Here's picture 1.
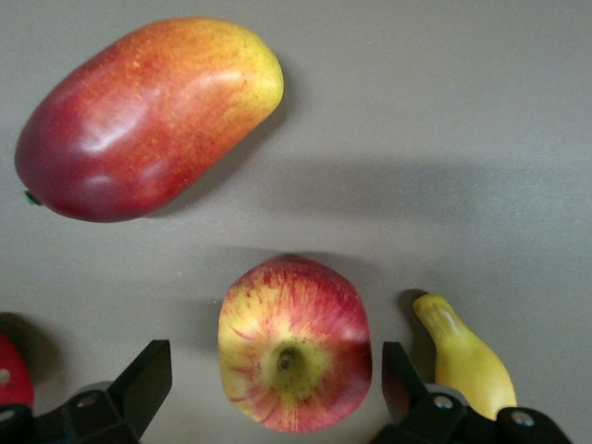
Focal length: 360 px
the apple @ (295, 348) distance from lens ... 0.141 m
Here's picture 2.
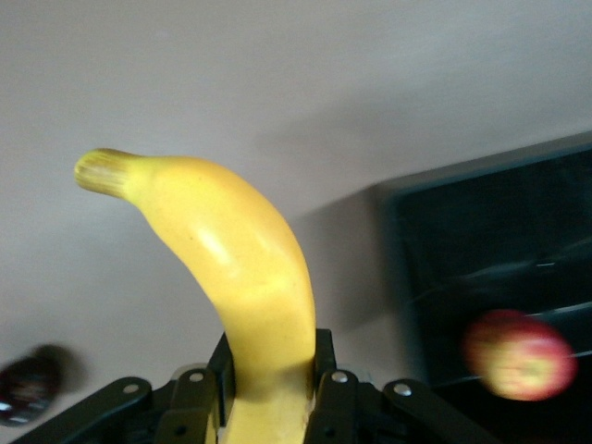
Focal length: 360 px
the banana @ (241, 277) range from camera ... 0.121 m
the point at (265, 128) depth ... 0.311 m
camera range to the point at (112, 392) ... 0.107 m
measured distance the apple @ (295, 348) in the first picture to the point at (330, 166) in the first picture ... 0.097 m
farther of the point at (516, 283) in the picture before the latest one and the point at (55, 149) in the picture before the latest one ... The point at (516, 283) in the picture before the latest one
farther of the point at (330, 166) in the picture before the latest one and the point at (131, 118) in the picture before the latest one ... The point at (330, 166) in the picture before the latest one
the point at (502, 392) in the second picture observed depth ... 0.296 m
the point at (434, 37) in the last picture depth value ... 0.294 m
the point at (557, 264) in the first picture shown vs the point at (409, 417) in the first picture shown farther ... The point at (557, 264) in the first picture shown
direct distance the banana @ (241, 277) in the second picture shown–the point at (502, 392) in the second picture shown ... 0.284 m
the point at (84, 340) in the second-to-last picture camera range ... 0.203 m
